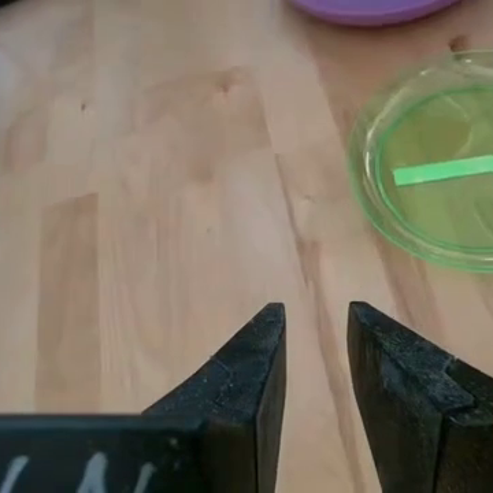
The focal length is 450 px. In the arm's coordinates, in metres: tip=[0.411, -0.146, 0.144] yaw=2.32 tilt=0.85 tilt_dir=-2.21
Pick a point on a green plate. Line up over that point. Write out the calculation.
Green plate: pixel (489, 148)
Where the gripper would land: (352, 409)
Offset right in the picture ≈ 0.098 m
Offset up in the picture ≈ 0.149 m
Picture right, in the arm's axes = (cos(yaw), sin(yaw)) = (cos(2.32), sin(2.32)) = (-0.681, 0.732)
Picture up, in the arm's axes = (-sin(yaw), cos(yaw)) = (-0.732, -0.681)
Move = offset right × picture right + offset up × picture up = 0.098 × (-0.681, 0.732) + 0.149 × (-0.732, -0.681) = (-0.176, -0.030) m
Target = tip + move = (0.411, -0.146) + (-0.176, -0.030) = (0.235, -0.176) m
Distance to move = √((-0.176)² + (-0.030)²) = 0.179 m
Lined up before the move (within 0.02 m)? 0.179 ≥ 0.02, so no
